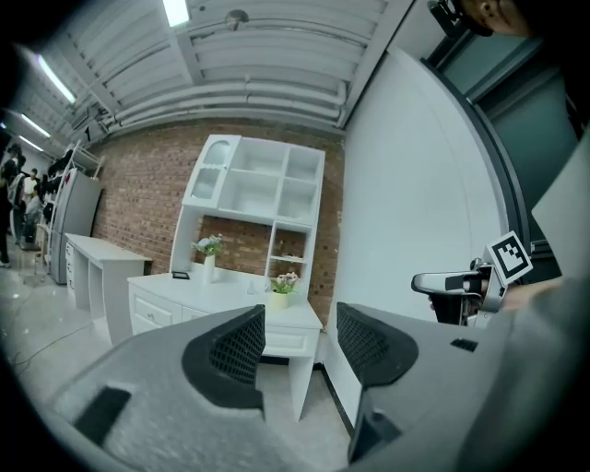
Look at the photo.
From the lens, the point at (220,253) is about 1.118 m away.
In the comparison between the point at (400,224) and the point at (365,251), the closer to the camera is the point at (400,224).
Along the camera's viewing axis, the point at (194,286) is 0.683 m out.
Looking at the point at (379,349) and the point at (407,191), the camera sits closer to the point at (379,349).
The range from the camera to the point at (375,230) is 0.783 m.
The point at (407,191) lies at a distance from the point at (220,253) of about 1.382 m.
